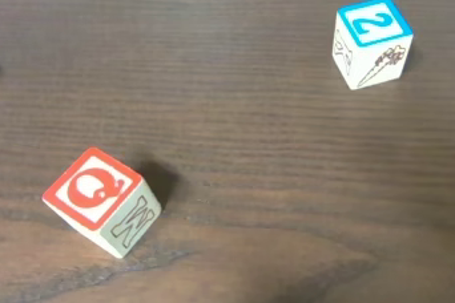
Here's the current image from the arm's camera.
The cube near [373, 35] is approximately 42 mm in width.
